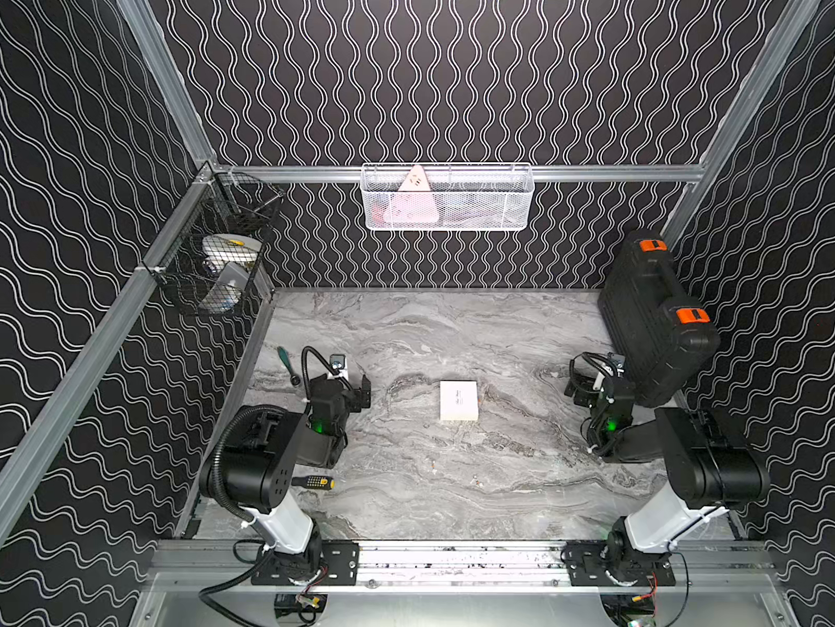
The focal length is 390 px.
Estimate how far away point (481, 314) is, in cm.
117.3
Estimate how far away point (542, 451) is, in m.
0.910
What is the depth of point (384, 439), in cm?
92.6
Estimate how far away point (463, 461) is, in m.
0.891
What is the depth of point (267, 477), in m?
0.467
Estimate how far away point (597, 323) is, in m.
1.150
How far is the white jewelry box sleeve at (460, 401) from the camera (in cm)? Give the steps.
Edge pixels: (460, 381), (460, 421)
Real size ≈ 9.8 cm
Size in pixels = 421 − 381 = 40 px
Depth = focal length × real size / size in pixels = 390 × 9.8 / 40 = 95.6 cm
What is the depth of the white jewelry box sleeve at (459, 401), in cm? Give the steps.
Edge pixels: (440, 401), (478, 401)
Real size ≈ 9.3 cm
Size in pixels = 478 − 440 = 38 px
Depth = focal length × real size / size in pixels = 390 × 9.3 / 38 = 95.4 cm
